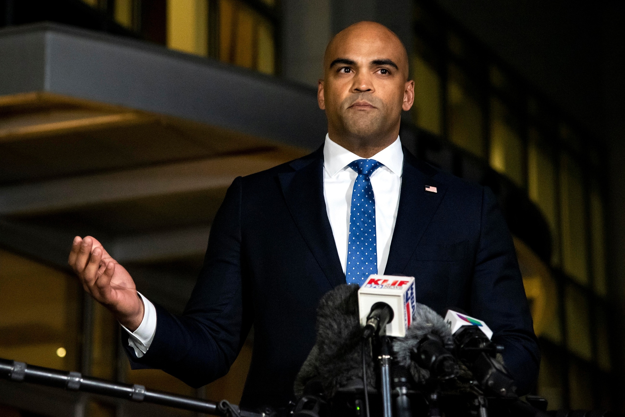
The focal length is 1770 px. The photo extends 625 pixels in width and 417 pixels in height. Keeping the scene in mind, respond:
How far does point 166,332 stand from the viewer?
4547 mm

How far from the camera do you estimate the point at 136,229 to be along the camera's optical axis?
2020cm

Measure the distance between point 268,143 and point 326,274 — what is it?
32.8 ft

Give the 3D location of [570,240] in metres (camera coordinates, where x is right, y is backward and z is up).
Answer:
(5.79, -39.62, -0.72)

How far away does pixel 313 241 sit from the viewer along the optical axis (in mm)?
5117

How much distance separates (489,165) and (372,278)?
1653 cm

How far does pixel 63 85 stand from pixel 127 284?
8.72 meters

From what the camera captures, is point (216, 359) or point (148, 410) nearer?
point (216, 359)

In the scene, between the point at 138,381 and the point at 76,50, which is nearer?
the point at 76,50

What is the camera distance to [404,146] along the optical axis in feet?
18.8

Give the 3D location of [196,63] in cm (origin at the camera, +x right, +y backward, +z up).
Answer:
(-92, -1402, 115)

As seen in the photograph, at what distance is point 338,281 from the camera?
195 inches

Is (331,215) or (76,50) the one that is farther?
(76,50)

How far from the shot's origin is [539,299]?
26359 millimetres

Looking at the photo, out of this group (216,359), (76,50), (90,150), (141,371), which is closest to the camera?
(216,359)

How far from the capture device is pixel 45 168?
666 inches

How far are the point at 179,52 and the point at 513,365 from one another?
9728 millimetres

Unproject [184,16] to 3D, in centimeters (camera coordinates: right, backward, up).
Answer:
(-137, -1884, 205)

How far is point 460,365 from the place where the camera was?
3.70 m

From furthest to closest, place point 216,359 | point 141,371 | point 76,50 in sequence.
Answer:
point 141,371 > point 76,50 > point 216,359

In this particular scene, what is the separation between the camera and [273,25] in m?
21.3

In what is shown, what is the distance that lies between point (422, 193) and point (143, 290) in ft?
54.1

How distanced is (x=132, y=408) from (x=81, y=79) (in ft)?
26.1
